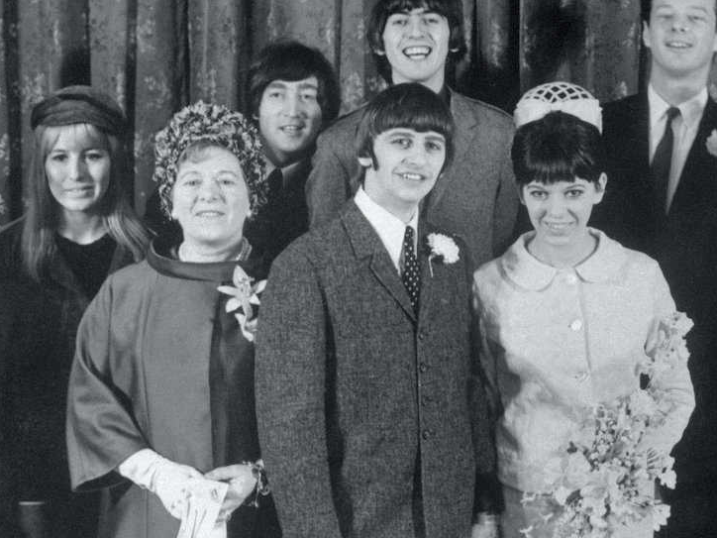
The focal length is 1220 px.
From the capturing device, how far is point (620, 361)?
2761 mm

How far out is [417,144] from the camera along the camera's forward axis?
8.66 feet

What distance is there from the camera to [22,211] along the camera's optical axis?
10.4 feet

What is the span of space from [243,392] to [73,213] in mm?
642

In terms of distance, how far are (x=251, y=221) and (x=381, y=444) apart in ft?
2.14

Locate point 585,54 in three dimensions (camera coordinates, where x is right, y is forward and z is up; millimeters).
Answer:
(562, 3004, 530)

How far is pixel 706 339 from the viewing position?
9.47 ft

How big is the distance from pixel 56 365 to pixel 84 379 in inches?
5.3

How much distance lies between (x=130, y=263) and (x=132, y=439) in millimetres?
425

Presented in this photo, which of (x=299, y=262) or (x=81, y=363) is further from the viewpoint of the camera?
(x=81, y=363)

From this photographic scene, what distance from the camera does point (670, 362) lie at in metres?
2.77

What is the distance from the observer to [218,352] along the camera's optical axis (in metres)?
2.83

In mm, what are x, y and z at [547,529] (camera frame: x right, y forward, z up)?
(429, 2764, -594)

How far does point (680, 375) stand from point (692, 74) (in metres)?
0.73

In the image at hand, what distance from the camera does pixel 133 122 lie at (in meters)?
3.15

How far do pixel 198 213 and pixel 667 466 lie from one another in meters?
1.23

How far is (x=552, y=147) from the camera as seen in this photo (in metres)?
2.79

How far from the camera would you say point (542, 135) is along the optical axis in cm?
281

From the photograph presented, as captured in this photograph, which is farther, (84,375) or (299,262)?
(84,375)

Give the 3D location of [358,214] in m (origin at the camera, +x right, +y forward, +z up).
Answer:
(0.00, 2.59, 0.11)
